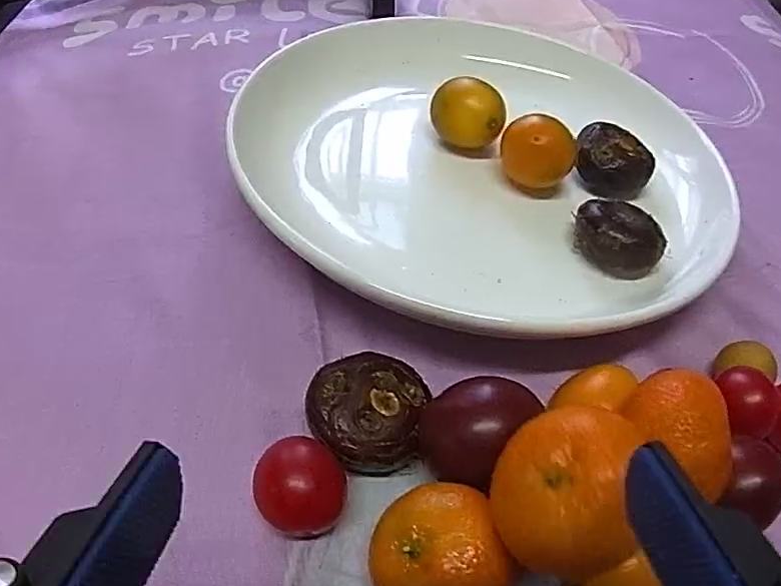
Query: Taking the white plate at column 340, row 162 as the reference point, is the yellow fruit at column 469, row 108 to the right or to the left in the picture?
Result: right
Query: Hey, quick question: would the yellow fruit at column 469, row 108 be too wide for the gripper if the fingers open to 0.061 m? Yes or no?
Result: no
